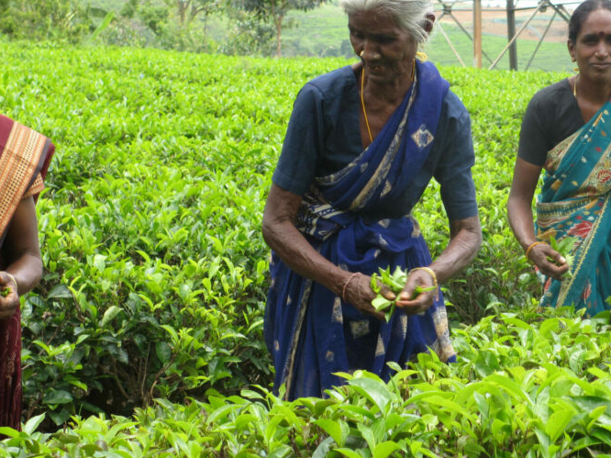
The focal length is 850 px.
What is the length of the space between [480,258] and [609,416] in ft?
8.98

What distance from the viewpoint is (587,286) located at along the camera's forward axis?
11.2 ft

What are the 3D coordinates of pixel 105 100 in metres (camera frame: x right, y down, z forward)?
(-1.84, -1.19, 7.98)

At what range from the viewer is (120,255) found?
12.2 feet

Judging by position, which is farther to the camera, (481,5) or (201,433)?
(481,5)

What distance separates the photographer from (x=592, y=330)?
269cm

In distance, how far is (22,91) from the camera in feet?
26.1

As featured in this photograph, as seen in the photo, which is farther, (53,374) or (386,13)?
(53,374)

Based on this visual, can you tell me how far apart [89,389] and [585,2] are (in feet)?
8.25

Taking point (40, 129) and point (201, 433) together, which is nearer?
point (201, 433)

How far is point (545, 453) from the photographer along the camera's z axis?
5.14 feet

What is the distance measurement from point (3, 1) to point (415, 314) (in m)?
31.1

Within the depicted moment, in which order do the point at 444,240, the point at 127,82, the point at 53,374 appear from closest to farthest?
the point at 53,374 → the point at 444,240 → the point at 127,82

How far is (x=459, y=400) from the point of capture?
179 cm

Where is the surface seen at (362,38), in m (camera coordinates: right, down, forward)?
(0.17, -0.55, 2.45)

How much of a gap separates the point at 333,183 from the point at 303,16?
223ft

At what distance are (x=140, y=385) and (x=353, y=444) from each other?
1844 mm

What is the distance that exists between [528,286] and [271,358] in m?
1.62

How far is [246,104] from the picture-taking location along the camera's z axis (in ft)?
26.3

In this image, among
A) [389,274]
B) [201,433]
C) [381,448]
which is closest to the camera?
[381,448]

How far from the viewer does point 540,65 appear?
2047 inches

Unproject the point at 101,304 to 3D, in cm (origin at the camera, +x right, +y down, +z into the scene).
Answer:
(-79, 29, 335)

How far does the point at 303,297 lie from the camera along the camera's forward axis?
2684 millimetres
